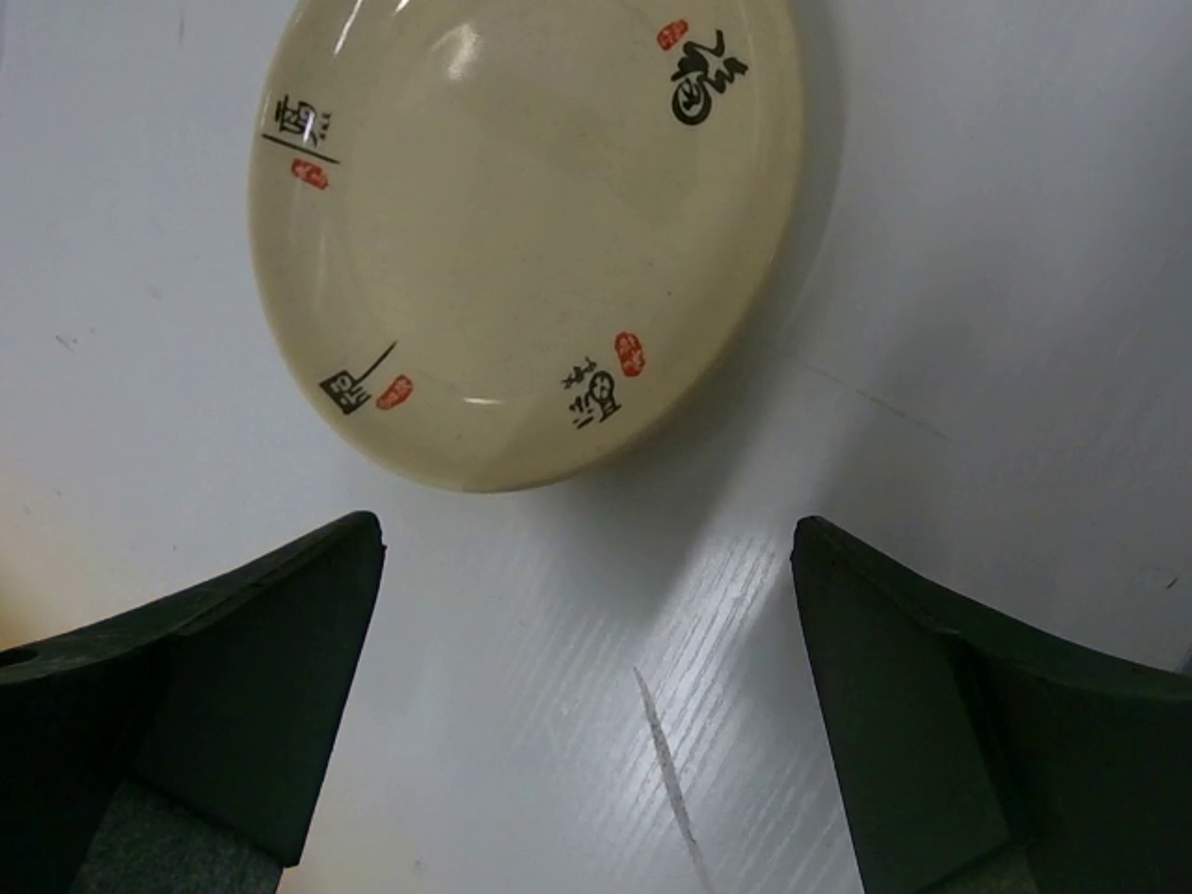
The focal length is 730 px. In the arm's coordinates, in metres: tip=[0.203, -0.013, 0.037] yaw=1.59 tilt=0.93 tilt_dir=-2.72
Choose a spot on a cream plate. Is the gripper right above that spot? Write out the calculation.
Cream plate: pixel (524, 203)
Spot straight below the gripper: (640, 519)
Gap right in the image: about -0.033 m
Gap up in the image: about 0.078 m
Image right, in the arm's axes = (cos(yaw), sin(yaw)) = (cos(1.59), sin(1.59)) = (-0.019, 1.000)
Image up, in the arm's axes = (-sin(yaw), cos(yaw)) = (-1.000, -0.019)
Move = gap right * image right + gap up * image up = -0.033 * (-0.019, 1.000) + 0.078 * (-1.000, -0.019) = (-0.077, -0.034) m
New position = tip + move = (0.203, -0.013) + (-0.077, -0.034) = (0.126, -0.047) m
Distance to move = sqrt((-0.077)^2 + (-0.034)^2) = 0.084 m
Lined up (within 0.02 m)? 0.084 >= 0.02, so no
